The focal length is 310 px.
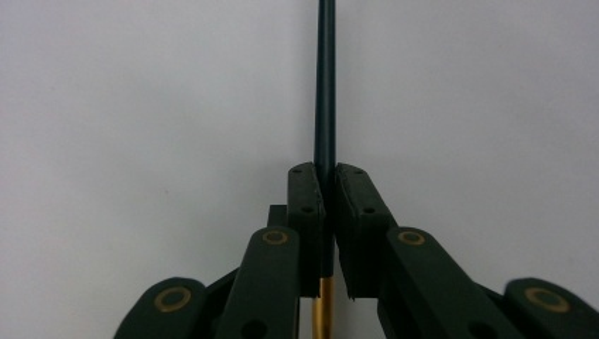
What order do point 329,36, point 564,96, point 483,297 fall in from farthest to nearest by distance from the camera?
point 564,96, point 329,36, point 483,297

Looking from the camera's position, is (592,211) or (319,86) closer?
(319,86)

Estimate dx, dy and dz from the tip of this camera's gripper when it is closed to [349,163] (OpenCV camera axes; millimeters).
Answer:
(10, -11, 4)

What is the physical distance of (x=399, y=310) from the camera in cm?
6.6

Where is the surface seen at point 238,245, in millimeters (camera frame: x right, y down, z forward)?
(-24, 30, 121)

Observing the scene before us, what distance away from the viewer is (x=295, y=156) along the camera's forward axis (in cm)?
12.0

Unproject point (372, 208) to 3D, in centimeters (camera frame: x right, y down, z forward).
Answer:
(1.9, 1.0, 7.7)

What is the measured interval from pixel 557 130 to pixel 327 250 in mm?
101

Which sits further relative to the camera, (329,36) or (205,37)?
(205,37)

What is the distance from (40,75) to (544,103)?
19.8cm

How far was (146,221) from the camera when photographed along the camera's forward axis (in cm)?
12.2

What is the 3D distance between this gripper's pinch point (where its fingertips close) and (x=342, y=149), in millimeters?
19

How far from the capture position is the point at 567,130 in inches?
4.57

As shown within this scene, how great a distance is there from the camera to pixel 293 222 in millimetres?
75

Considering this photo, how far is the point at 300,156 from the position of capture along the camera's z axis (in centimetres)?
12.0

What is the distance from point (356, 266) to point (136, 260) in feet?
0.304

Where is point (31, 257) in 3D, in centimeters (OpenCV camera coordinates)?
(-10.8, 3.6, 12.4)

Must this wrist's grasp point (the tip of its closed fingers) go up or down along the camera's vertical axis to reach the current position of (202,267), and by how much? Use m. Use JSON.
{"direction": "down", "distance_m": 0.031}

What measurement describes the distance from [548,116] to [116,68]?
0.169 metres

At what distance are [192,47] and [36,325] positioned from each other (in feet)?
0.425

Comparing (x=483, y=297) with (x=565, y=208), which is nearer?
(x=483, y=297)

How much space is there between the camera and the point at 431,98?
0.117m

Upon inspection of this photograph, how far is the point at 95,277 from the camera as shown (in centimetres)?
12.3

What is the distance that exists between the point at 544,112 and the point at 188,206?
0.143 meters

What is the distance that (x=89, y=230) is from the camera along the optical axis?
123 millimetres

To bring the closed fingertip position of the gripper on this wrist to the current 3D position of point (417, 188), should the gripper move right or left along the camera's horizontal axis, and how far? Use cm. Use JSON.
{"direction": "right", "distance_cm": 3.7}

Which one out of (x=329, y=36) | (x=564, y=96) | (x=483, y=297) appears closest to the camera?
(x=483, y=297)
